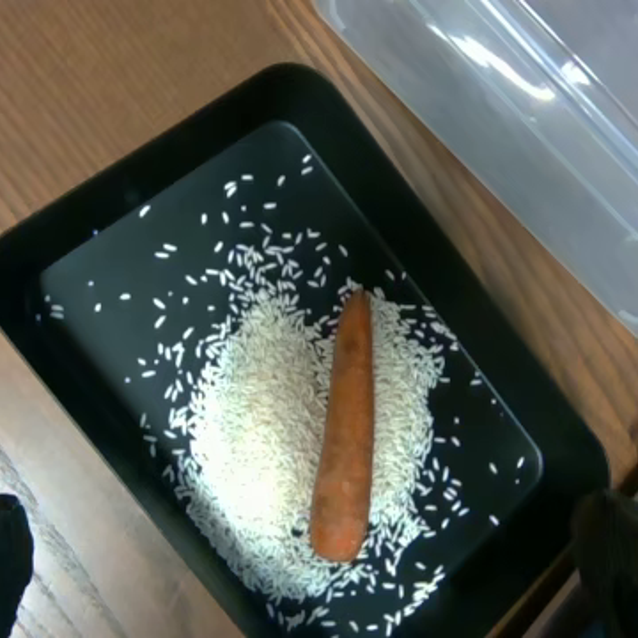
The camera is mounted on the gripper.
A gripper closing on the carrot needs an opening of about 22 millimeters.
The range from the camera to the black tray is 305 millimeters.
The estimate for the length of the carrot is 129 millimeters.
